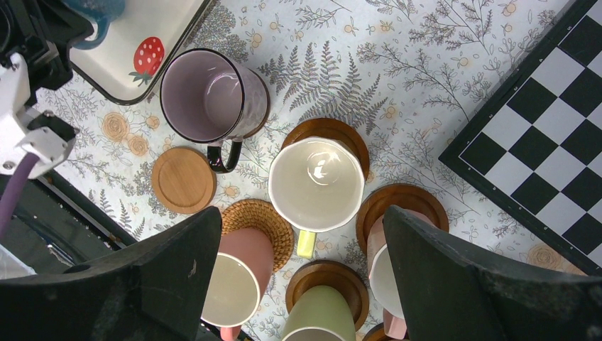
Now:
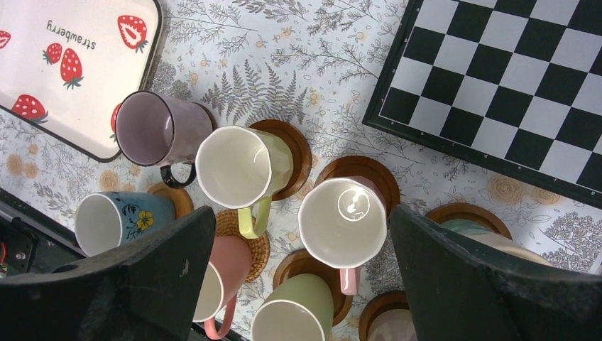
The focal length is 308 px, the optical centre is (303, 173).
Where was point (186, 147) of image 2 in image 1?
[242, 129]
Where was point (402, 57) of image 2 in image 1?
[505, 105]
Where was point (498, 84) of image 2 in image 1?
[587, 165]
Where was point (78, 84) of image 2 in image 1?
out of view
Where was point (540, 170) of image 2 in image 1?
[588, 255]
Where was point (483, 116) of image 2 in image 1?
[558, 191]
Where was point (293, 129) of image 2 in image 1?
[358, 138]
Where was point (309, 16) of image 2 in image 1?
[416, 19]
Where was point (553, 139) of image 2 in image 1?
out of view
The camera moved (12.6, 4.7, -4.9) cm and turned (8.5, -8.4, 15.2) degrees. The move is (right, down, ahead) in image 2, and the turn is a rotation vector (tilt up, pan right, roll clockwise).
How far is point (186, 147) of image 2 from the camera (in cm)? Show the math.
Match in image 1: (242, 129)
Lens distortion: small
Corrected for the turn = (242, 129) rotated by (-8.5, 8.4, -15.2) degrees = (285, 186)
Disparity in x = 285 - 186 = 99 px
Pixels from centre = 285 - 303 = -18 px
Depth = (focal length · move right - pixels from centre · move ahead) / disparity = (308 · 12.6 - (-18) · (-4.9)) / 99 = (3880.8 - 88.2) / 99 = 3792.6 / 99 = 38.3 cm
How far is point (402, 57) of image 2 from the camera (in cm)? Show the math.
Match in image 1: (505, 105)
Lens distortion: small
Corrected for the turn = (505, 105) rotated by (-8.5, 8.4, -15.2) degrees = (545, 86)
Disparity in x = 545 - 402 = 143 px
Pixels from centre = 545 - 303 = 242 px
Depth = (focal length · move right - pixels from centre · move ahead) / disparity = (308 · 12.6 - 242 · (-4.9)) / 143 = (3880.8 - (-1185.8)) / 143 = 5066.6 / 143 = 35.4 cm
